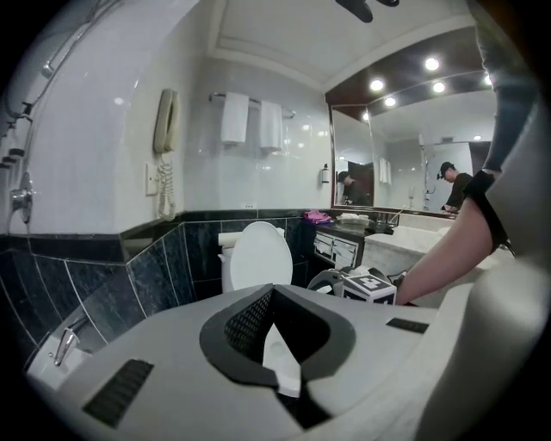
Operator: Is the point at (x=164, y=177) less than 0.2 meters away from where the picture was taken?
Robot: no
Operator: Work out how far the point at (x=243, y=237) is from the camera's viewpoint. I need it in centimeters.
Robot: 64.6 centimeters
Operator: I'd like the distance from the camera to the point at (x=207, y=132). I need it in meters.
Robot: 0.661 meters
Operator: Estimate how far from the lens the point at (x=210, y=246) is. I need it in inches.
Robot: 30.4 inches
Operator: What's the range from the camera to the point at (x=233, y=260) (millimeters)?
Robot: 610 millimeters
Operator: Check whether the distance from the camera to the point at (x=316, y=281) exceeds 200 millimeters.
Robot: yes
